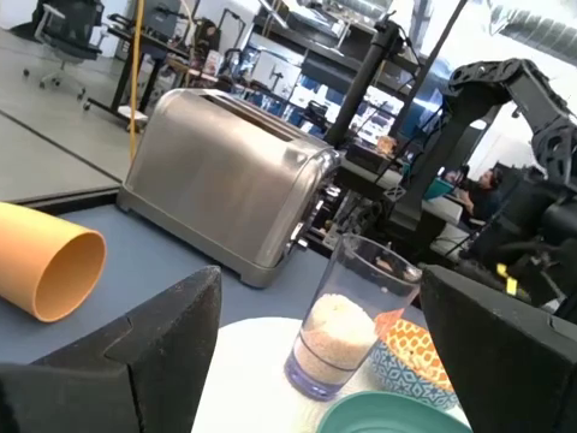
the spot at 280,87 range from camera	4582 mm.
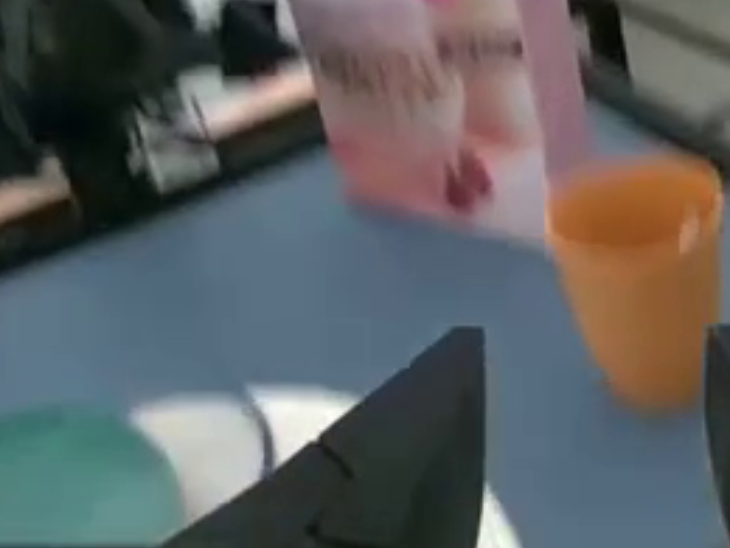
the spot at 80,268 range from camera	684 mm.
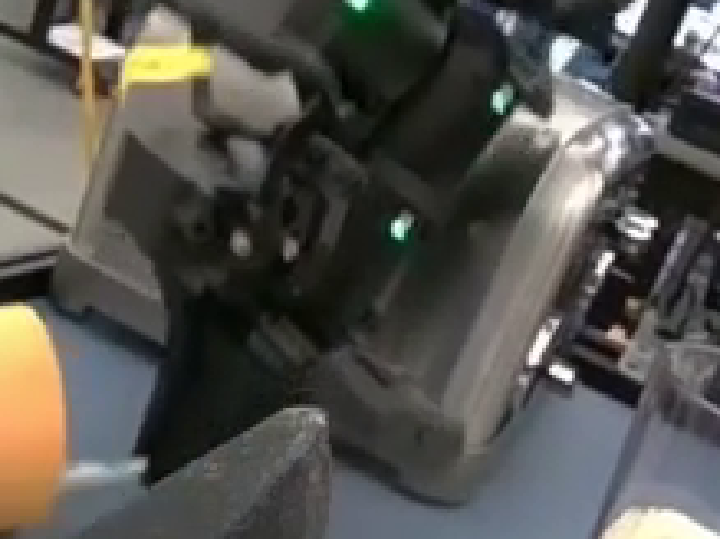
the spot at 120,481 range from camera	451 mm.
